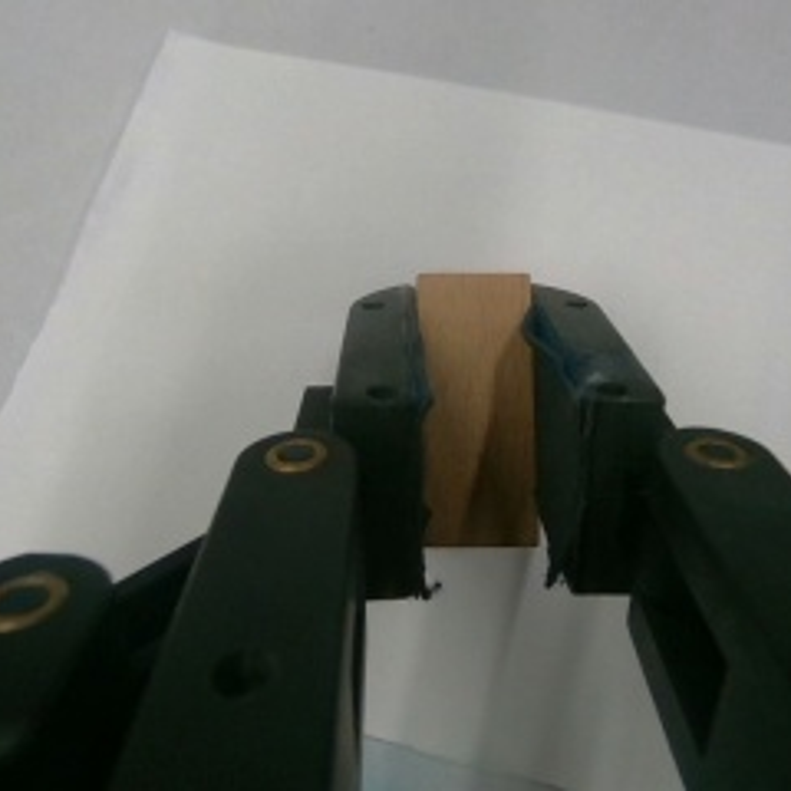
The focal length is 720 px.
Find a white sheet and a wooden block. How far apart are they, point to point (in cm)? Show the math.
White sheet: pixel (789, 311), depth ~ 11.7 cm
Wooden block: pixel (479, 403), depth ~ 10.1 cm
Offset in the image plane ~ 5.4 cm
Depth offset = 11.7 - 10.1 = 1.6 cm
Total distance = sqrt(offset in the image plane**2 + depth offset**2) = sqrt(5.4**2 + 1.6**2) = 5.6 cm
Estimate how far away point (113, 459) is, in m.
0.122
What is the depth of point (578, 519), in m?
0.084
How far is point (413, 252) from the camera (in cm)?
12.4
